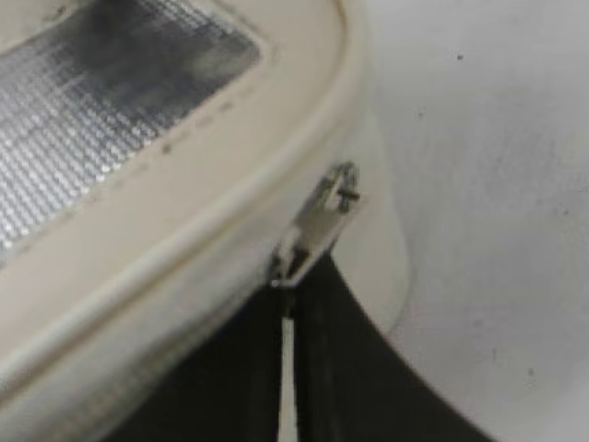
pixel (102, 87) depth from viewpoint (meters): 0.098
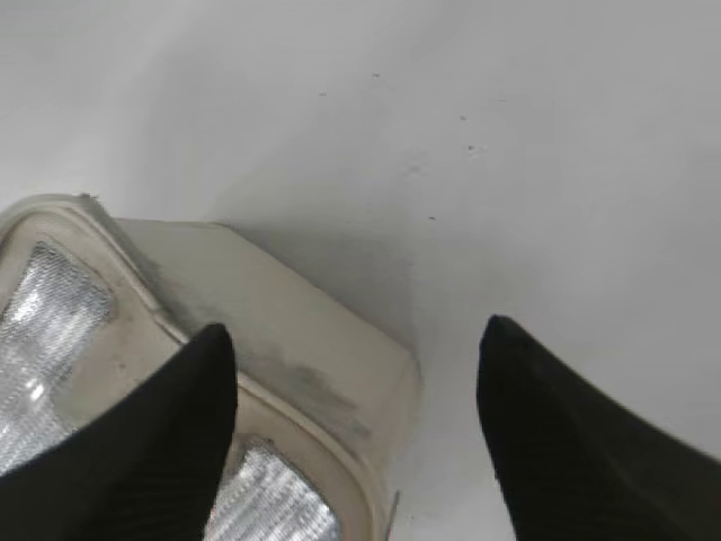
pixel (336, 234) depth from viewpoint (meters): 0.310
